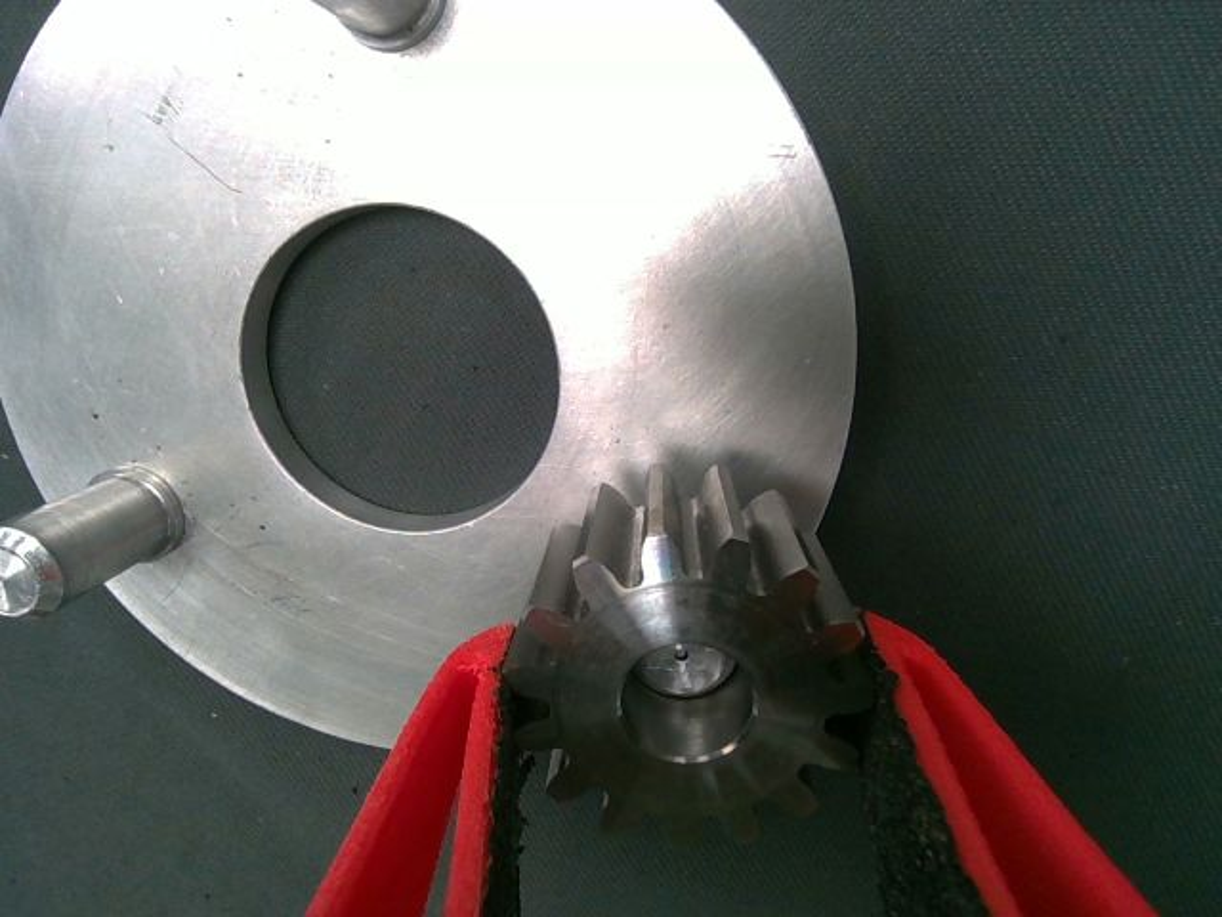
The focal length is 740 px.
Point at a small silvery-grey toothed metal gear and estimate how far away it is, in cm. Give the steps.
Location: (684, 658)
Opposite edges: (510, 652), (858, 652)
Span in pixels = 858 - 510 = 348 px
Actual span ≈ 3.9 cm
Depth = focal length · actual span / span in pixels = 740 · 3.9 / 348 = 8.3 cm
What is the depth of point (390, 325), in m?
0.12
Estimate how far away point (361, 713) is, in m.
0.13
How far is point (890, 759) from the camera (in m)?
0.07
